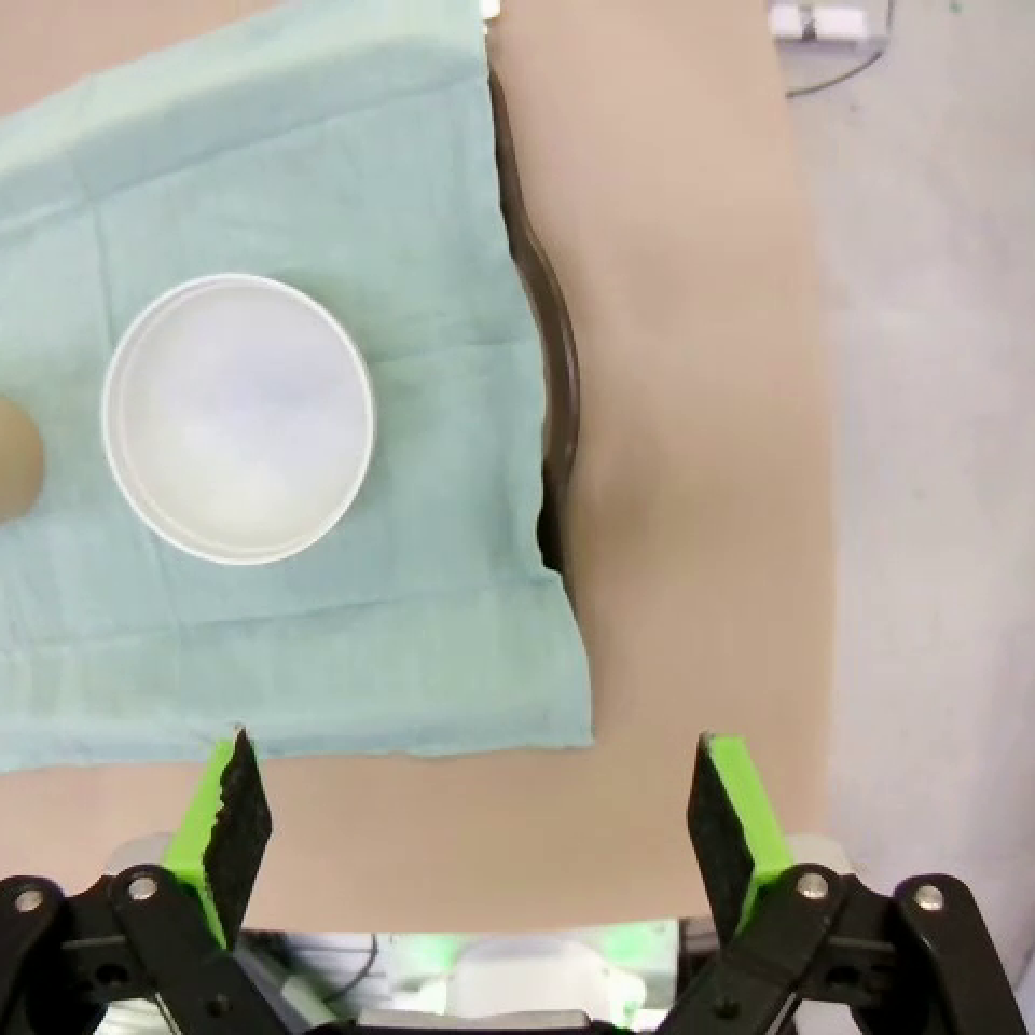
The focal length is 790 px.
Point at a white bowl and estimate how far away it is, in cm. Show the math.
Position in the image: (238, 417)
Edges: (238, 274), (238, 563)
Size in the image = 563 - 274 = 289 px
Actual size ~ 11.9 cm
Depth = focal length * actual size / size in the image = 790 * 11.9 / 289 = 32.5 cm
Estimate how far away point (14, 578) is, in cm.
38.4
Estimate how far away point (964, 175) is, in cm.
105.1
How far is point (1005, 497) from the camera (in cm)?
117.2
